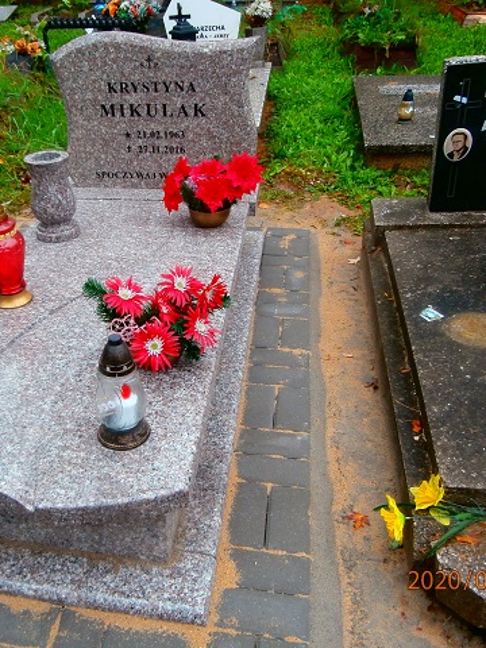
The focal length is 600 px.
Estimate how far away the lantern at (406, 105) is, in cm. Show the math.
Opposite edges: (407, 88), (407, 122)
Actual size ≈ 19.9 cm
Apparent size = 122 - 88 = 34 px
Distance from the camera = focal length × actual size / apparent size = 600 × 19.9 / 34 = 351.2 cm
